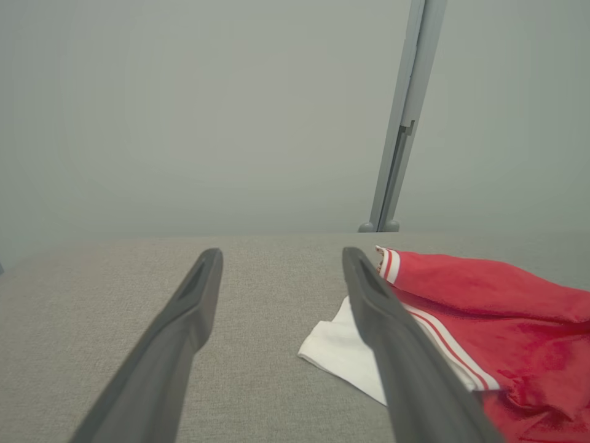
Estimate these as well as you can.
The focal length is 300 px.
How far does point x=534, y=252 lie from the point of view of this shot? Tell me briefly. Somewhere near 467 mm.
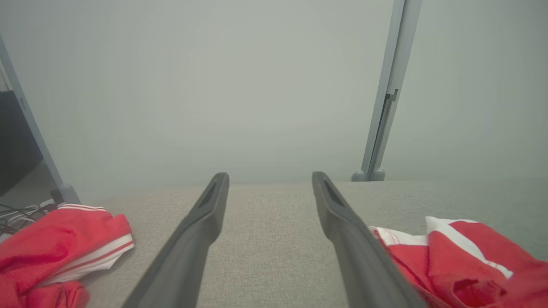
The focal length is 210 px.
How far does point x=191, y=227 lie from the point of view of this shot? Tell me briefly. Somewhere near 72 mm.
